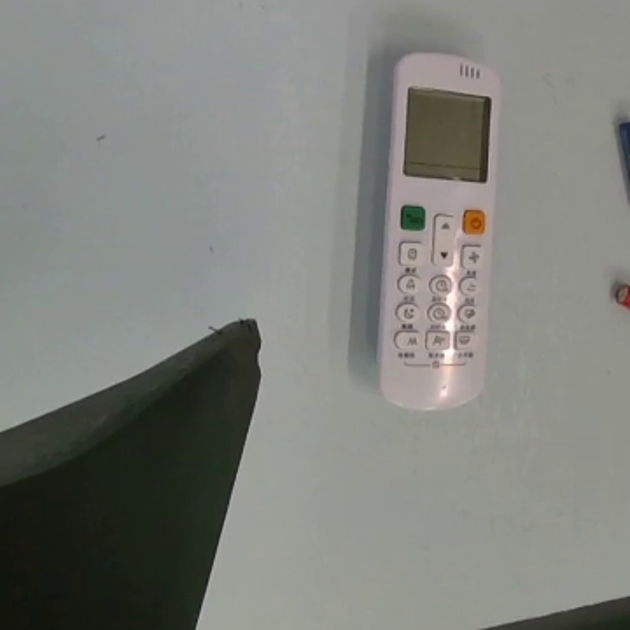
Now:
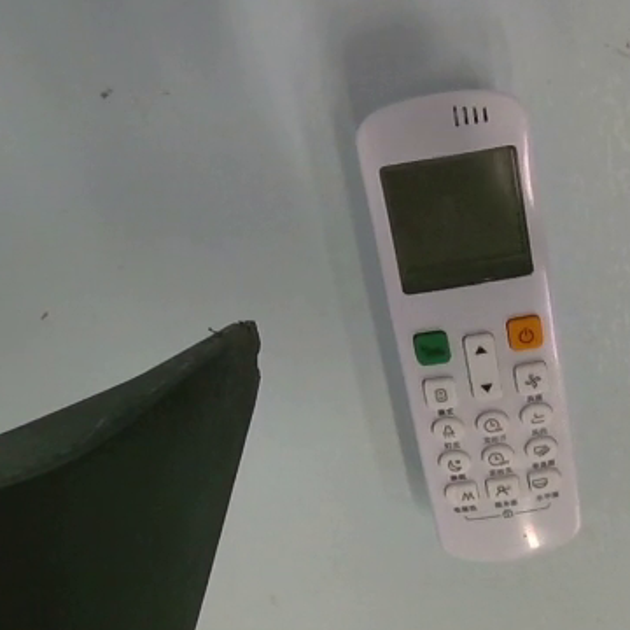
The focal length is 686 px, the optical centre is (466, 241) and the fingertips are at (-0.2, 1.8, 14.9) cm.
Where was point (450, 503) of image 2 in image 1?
[397, 347]
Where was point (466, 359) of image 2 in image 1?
[434, 232]
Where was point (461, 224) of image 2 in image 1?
[449, 138]
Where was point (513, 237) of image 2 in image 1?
[477, 158]
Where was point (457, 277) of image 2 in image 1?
[439, 173]
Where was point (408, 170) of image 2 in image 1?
[425, 94]
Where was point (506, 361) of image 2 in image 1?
[459, 240]
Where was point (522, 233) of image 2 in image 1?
[483, 157]
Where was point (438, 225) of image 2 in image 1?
[435, 135]
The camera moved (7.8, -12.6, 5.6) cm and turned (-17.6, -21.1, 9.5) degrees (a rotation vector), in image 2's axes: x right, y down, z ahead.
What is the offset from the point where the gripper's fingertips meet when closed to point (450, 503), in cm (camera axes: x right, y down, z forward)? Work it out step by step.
In image 1: (397, 347)
Lens distortion: small
With the camera's turn undone = (397, 347) rotated by (17.6, 21.1, -9.5) degrees = (656, 121)
Shift in y = 121 - 503 = -382 px
Pixels from centre = 121 - 241 = -120 px
Depth = (focal length * move down - pixels from centre * move ahead) / shift = (686 * (-12.6) - (-120) * 5.6) / (-382) = (-8643.6 - (-672)) / (-382) = -7971.6 / (-382) = 20.9 cm
Right of the camera = (x - centre x) * depth / focal length = (450 - 466) * 20.9 / 686 = -0.5 cm
Down from the camera = (y - centre y) * depth / focal length = (503 - 241) * 20.9 / 686 = 8.0 cm
From the fingertips = (right, down, depth) - fingertips = (-0.5, 8.0, 20.9) - (-0.2, 1.8, 14.9) = (-0.3, 6.2, 6.0) cm
If I closed now, would that point be between the fingertips? no
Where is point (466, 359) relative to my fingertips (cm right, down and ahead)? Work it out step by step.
In image 1: (434, 232)
Lens distortion: small
With the camera's turn undone = (434, 232) rotated by (17.6, 21.1, -9.5) degrees = (681, -11)
Shift in y = -11 - 359 = -370 px
Pixels from centre = -11 - 241 = -252 px
Depth = (focal length * move down - pixels from centre * move ahead) / shift = (686 * (-12.6) - (-252) * 5.6) / (-370) = (-8643.6 - (-1411.2)) / (-370) = -7232.4 / (-370) = 19.5 cm
Right of the camera = (x - centre x) * depth / focal length = (466 - 466) * 19.5 / 686 = 0.0 cm
Down from the camera = (y - centre y) * depth / focal length = (359 - 241) * 19.5 / 686 = 3.4 cm
From the fingertips = (right, down, depth) - fingertips = (0.0, 3.4, 19.5) - (-0.2, 1.8, 14.9) = (0.2, 1.6, 4.6) cm
If I closed now, would that point be between the fingertips? no
